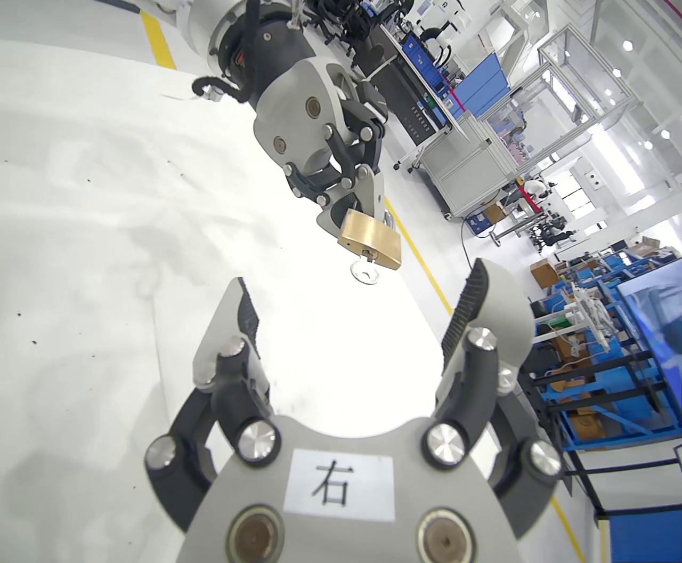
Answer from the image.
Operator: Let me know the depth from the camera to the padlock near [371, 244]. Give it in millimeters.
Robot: 168
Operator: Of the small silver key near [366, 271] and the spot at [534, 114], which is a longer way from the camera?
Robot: spot at [534, 114]
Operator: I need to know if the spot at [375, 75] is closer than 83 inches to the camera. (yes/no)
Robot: No.
